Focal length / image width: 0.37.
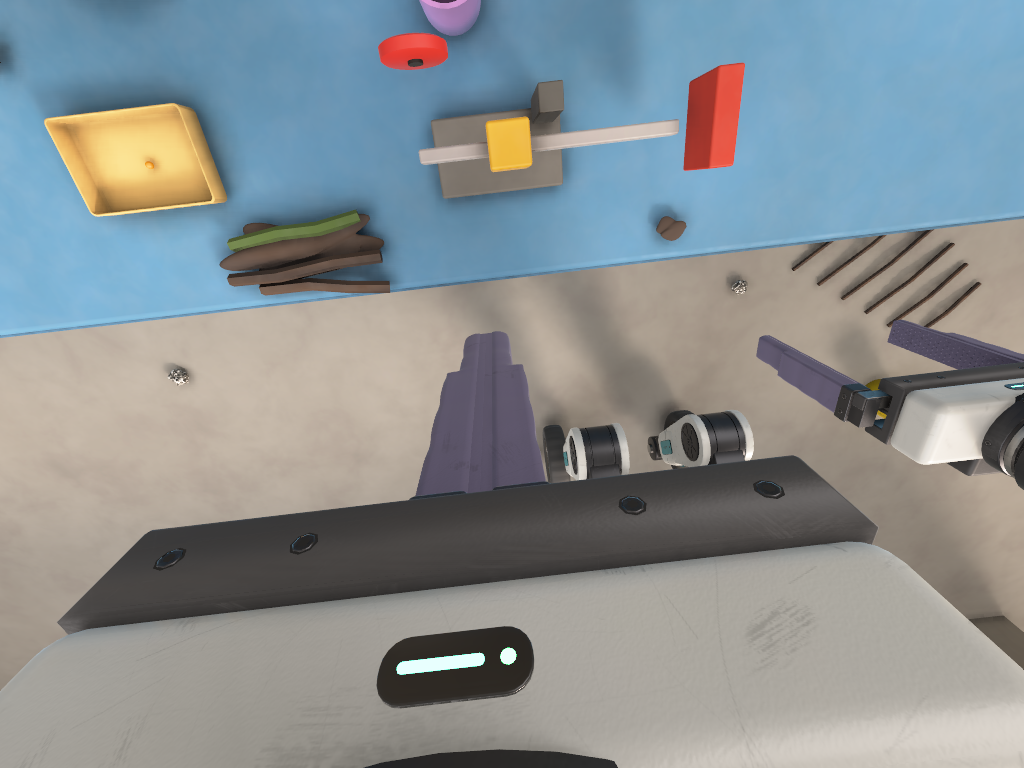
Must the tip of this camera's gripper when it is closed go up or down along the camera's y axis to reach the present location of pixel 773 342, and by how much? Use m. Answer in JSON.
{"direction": "up", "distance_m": 0.026}

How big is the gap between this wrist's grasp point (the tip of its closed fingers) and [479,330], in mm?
960

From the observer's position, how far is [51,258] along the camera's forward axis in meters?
0.635

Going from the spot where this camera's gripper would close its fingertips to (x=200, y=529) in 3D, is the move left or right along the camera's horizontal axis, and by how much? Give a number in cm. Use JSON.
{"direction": "left", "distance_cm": 4.9}

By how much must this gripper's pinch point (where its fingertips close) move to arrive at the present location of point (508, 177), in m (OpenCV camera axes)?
(0.006, -0.287, 0.385)

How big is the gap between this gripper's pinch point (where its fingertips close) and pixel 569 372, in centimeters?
103.4

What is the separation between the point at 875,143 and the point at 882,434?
0.582 metres

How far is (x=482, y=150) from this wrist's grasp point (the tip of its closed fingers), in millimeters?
396

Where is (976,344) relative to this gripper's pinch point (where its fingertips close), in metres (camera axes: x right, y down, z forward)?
(0.414, -0.019, 0.144)

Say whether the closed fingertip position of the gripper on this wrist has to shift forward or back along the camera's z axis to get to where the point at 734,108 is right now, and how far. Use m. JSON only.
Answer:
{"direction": "forward", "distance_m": 0.249}

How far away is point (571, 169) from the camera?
61.4 cm

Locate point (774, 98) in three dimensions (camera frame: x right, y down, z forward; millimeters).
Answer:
(379, -412, 586)

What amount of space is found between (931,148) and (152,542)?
980 millimetres

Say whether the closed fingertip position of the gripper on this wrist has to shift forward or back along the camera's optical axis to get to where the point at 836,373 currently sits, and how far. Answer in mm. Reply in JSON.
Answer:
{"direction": "forward", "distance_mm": 125}

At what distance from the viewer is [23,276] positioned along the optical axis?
0.645 metres

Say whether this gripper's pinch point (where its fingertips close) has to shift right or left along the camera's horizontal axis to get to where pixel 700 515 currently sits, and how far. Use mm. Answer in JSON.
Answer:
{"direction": "right", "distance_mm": 43}

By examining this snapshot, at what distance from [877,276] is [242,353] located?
70.99 inches

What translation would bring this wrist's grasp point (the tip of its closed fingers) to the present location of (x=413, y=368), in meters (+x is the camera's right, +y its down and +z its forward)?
(-0.279, -0.031, 0.988)

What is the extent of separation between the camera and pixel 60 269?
643 millimetres

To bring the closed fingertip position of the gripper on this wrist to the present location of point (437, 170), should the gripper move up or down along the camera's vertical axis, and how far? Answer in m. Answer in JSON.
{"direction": "up", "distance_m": 0.304}
